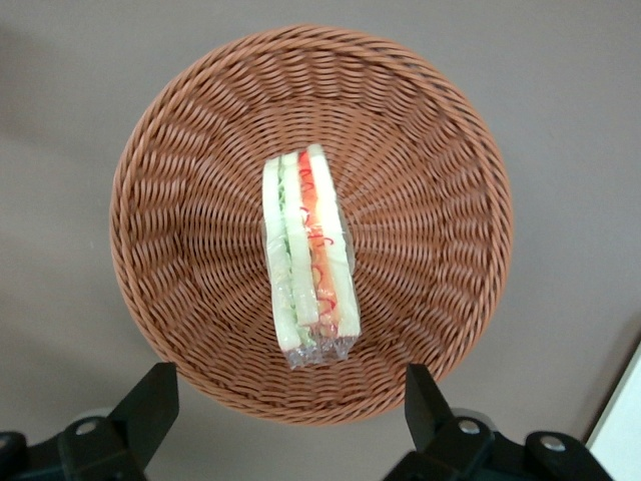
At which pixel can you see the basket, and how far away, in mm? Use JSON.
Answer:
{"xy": [190, 150], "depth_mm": 302}

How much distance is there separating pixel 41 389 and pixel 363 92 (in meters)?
0.393

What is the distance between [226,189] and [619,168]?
32.7 cm

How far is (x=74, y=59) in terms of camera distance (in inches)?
12.29

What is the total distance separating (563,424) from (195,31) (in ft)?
1.561

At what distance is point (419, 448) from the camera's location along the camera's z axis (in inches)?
4.99

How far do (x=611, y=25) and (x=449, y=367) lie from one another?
0.969 feet

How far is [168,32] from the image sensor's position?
0.308 meters

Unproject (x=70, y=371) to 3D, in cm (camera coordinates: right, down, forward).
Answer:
(-23.6, 11.7, 36.0)

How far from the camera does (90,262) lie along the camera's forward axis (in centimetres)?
34.1

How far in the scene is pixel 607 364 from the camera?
353 mm

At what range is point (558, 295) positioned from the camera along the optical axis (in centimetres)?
34.3

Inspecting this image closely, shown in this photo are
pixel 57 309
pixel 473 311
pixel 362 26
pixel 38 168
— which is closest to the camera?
pixel 473 311

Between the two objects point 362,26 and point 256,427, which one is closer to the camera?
point 362,26

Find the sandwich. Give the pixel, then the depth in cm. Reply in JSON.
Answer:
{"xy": [307, 251], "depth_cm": 23.9}

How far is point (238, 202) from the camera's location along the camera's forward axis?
12.41 inches

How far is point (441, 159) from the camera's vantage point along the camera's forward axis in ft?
0.976

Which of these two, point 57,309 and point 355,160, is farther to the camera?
point 57,309

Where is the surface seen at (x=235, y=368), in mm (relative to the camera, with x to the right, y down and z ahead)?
(-72, 101, 319)
